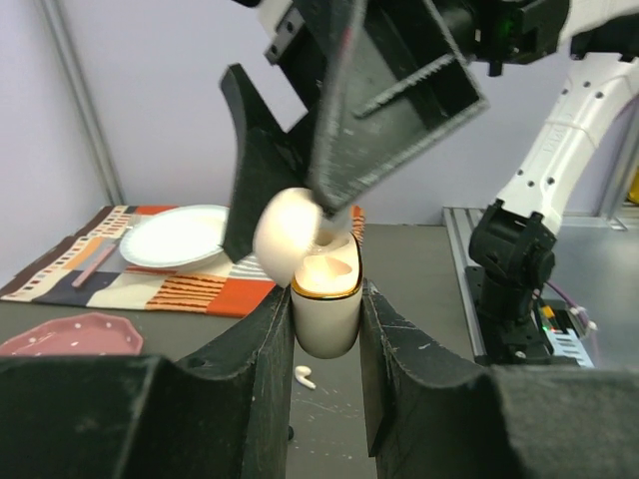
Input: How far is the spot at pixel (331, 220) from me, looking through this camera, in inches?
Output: About 5.2 in
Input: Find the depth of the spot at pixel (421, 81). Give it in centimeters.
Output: About 15.3 cm
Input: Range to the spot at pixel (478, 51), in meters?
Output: About 0.266 m
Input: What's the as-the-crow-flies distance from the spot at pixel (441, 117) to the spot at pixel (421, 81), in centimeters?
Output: About 1.6 cm
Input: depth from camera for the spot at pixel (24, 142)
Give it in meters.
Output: About 0.667 m
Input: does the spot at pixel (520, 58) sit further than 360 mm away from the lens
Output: No
